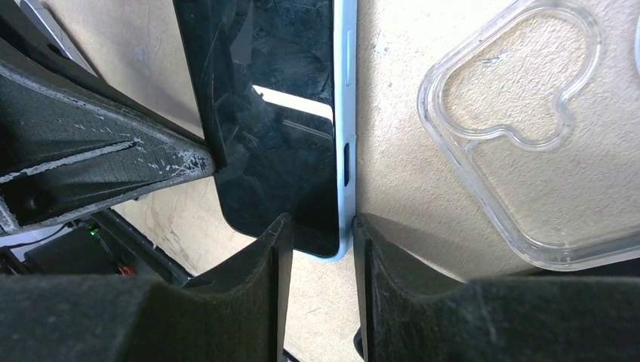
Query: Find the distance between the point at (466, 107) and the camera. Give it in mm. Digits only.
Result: 105
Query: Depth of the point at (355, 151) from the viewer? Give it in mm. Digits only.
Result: 133
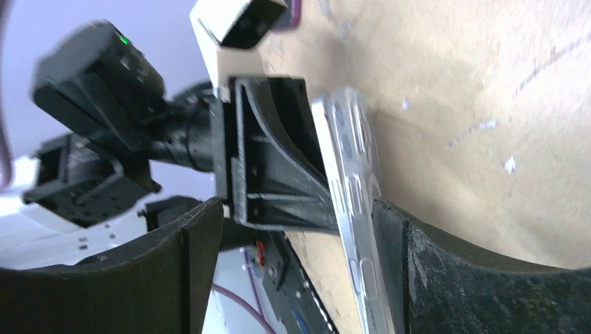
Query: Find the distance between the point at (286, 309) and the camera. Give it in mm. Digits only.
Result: 393
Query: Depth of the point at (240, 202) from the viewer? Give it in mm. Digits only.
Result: 207
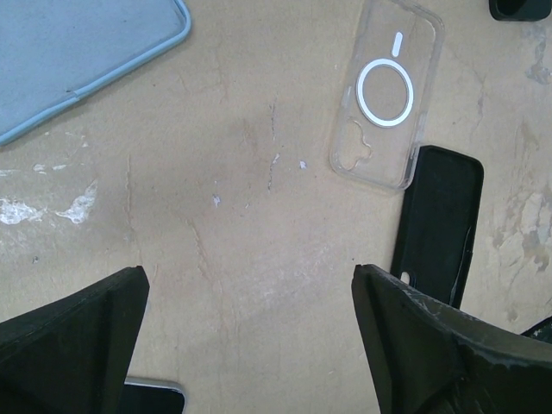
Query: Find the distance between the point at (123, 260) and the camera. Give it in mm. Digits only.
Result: 241
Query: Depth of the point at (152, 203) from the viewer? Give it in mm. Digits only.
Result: 245
